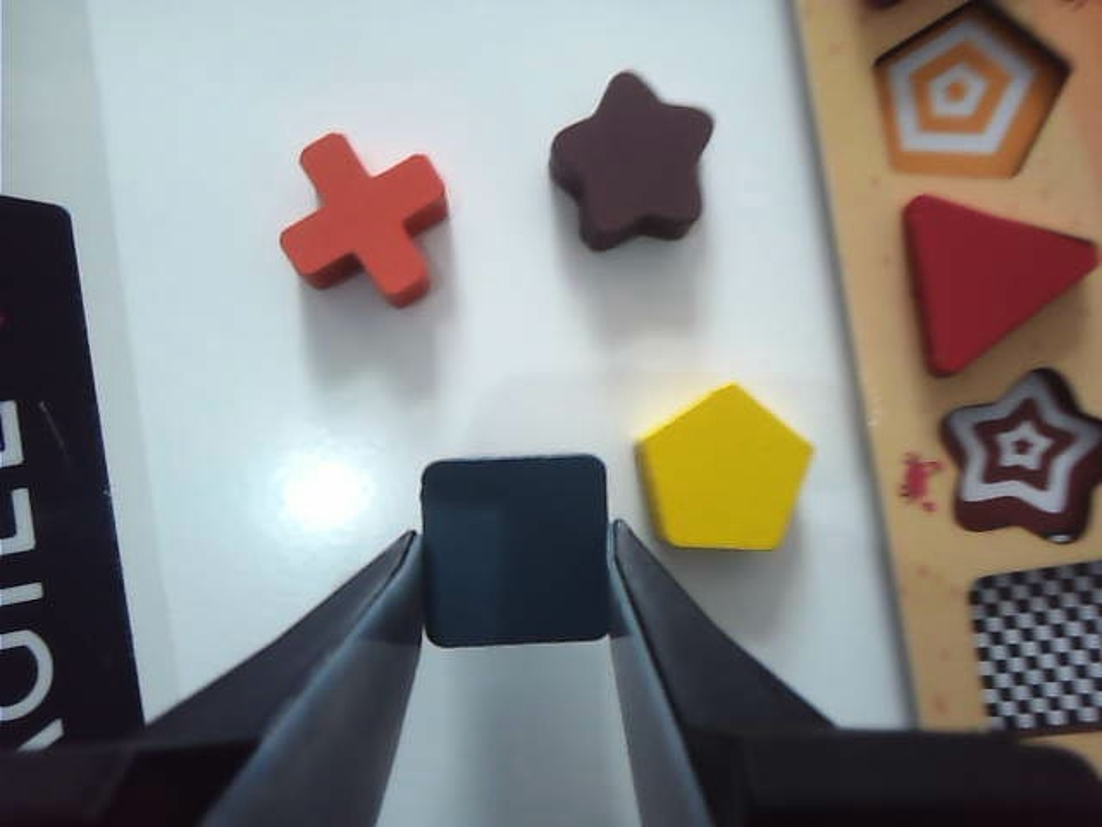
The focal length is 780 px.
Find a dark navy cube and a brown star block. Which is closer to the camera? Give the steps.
Dark navy cube: pixel (512, 548), depth ≈ 13.2 cm
Brown star block: pixel (634, 159), depth ≈ 15.9 cm
Comparison: 13.2 < 15.9
Closer: dark navy cube
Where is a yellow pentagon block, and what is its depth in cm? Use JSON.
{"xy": [724, 469], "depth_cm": 15.8}
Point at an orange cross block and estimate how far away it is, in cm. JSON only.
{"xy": [365, 217], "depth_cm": 15.4}
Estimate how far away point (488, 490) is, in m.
0.13
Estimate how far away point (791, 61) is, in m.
0.17
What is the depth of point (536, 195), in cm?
17.0
